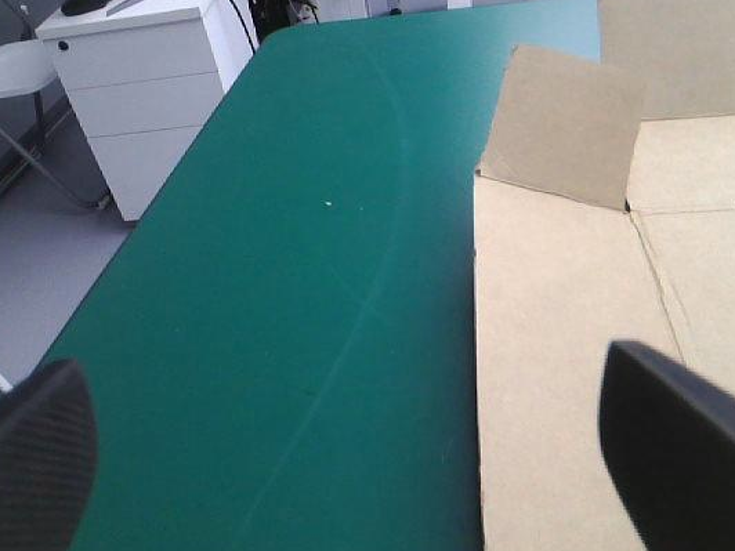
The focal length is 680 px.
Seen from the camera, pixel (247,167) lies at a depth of 0.539 m.
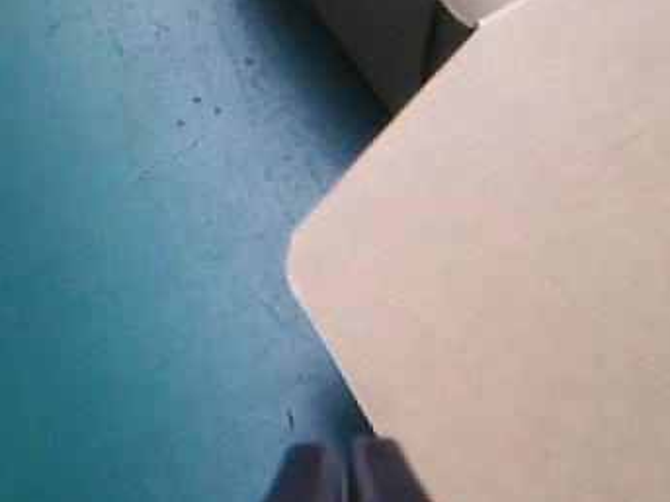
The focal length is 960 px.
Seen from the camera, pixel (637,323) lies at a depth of 0.315 m.
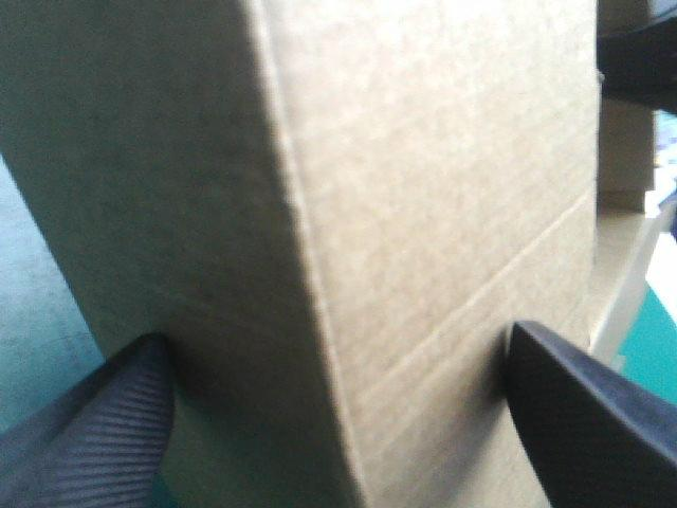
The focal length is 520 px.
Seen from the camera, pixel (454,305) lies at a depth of 0.103 m.
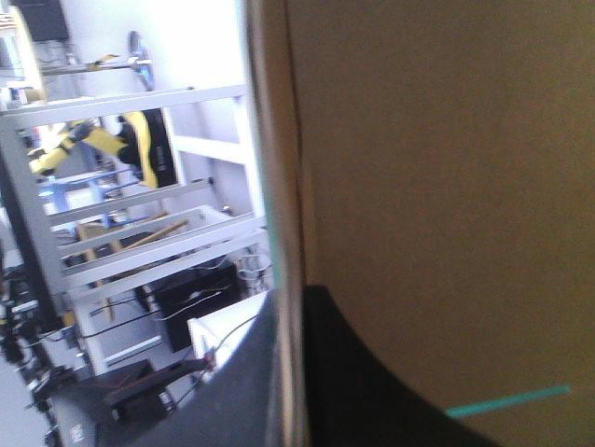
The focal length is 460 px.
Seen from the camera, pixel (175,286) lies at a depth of 2.026 m.
